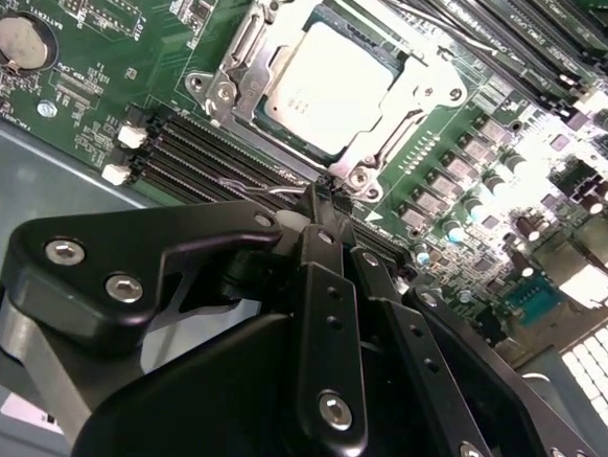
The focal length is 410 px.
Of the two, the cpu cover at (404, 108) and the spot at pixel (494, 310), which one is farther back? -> the spot at pixel (494, 310)
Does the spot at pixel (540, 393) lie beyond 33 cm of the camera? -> no
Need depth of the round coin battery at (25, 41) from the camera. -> around 16.1 cm
